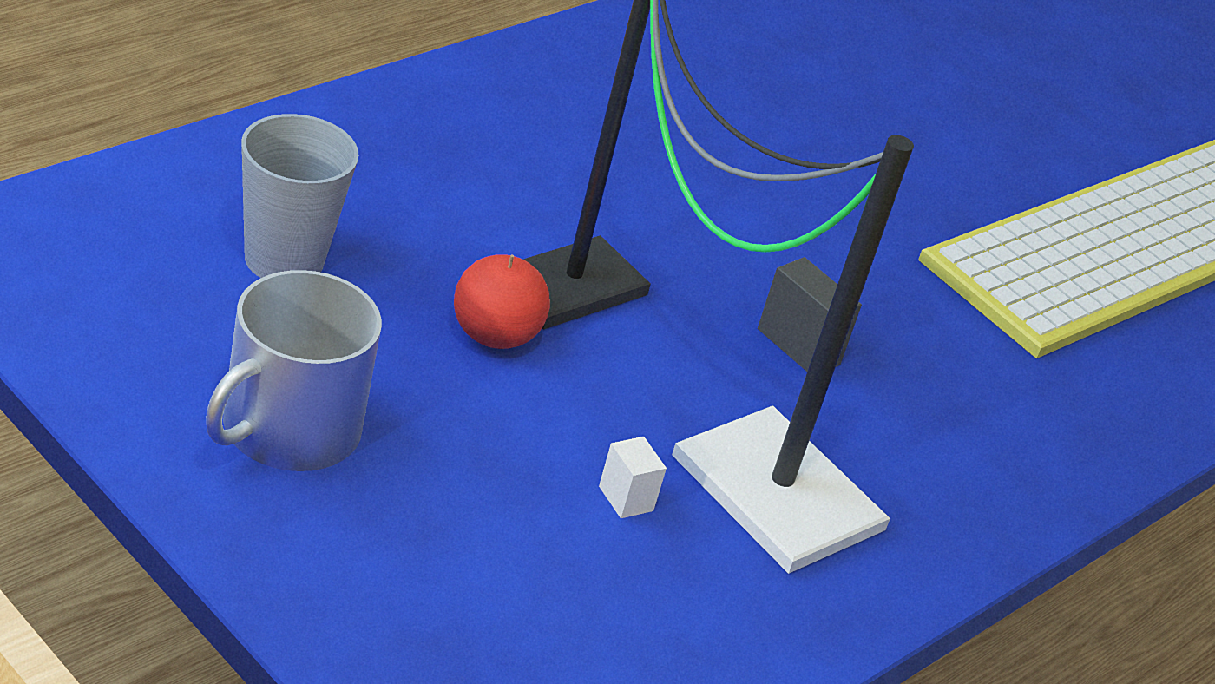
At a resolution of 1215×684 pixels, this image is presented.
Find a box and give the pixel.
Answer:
[799,310]

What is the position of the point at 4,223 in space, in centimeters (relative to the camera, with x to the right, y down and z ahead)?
(-42.2, -8.3, 157.2)

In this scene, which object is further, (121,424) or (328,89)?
(328,89)

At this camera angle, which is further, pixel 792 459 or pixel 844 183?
pixel 844 183

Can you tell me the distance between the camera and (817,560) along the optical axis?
1.48 m

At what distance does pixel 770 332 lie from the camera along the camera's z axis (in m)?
1.65

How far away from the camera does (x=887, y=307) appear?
1.71 metres

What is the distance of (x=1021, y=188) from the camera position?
6.156 ft

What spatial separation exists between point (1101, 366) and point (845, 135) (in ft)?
1.03

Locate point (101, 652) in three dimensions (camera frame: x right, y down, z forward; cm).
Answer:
(-47.5, 29.1, 210.2)

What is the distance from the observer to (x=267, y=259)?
1568mm

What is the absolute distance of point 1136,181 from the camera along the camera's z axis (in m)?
1.89

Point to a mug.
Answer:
(295, 392)

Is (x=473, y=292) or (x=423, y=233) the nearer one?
(x=473, y=292)

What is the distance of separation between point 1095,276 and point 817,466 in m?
0.37

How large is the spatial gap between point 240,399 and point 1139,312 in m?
0.74

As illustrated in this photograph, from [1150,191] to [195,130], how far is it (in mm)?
790

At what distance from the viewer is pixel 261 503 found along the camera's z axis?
4.638 feet

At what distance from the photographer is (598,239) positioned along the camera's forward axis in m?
1.68
